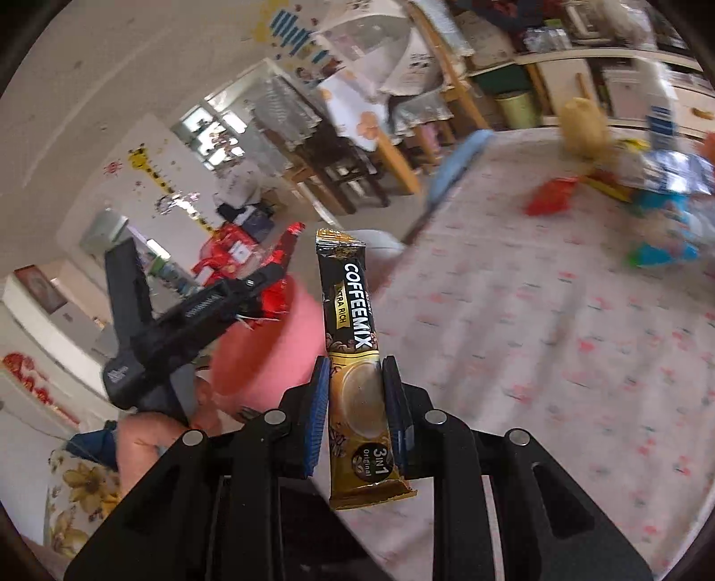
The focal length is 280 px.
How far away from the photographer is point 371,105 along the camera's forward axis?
3.549ft

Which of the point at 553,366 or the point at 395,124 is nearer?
the point at 553,366

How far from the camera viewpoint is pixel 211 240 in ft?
9.349

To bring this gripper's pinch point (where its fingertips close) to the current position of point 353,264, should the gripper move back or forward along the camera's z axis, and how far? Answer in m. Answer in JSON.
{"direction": "forward", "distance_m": 0.019}

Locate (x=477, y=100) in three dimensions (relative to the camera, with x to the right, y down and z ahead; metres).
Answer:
(0.621, -1.034, 1.089)

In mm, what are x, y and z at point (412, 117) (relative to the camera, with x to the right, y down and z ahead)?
(282, -950, 1224)

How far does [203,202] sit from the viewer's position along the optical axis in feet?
9.135

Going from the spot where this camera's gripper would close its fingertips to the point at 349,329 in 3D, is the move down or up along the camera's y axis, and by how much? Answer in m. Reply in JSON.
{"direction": "up", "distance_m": 0.021}

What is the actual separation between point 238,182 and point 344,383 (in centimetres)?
339.0

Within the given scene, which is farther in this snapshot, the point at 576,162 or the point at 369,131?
the point at 369,131

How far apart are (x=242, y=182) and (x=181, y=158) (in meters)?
0.883

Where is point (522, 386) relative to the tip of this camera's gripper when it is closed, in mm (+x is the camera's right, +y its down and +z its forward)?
(117, 29, 39)

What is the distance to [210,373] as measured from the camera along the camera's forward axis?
1.232 ft

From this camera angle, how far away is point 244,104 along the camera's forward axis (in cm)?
340.4

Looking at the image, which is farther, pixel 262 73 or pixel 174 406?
pixel 262 73

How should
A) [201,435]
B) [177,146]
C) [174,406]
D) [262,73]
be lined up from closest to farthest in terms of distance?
[201,435] → [174,406] → [177,146] → [262,73]

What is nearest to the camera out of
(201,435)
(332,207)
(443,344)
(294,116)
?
(201,435)

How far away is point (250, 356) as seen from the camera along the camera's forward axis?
44.3 centimetres

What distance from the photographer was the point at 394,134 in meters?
1.339

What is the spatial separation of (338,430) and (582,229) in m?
0.274

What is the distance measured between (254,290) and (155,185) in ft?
11.272

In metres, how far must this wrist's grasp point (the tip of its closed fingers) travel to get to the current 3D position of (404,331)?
0.152

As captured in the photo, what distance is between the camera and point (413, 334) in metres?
0.265

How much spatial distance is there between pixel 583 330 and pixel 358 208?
67.62 inches

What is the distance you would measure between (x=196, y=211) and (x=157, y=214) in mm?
510

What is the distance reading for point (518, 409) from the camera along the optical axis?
0.160 meters

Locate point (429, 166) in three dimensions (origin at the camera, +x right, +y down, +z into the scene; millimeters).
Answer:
(419, -777, 1495)
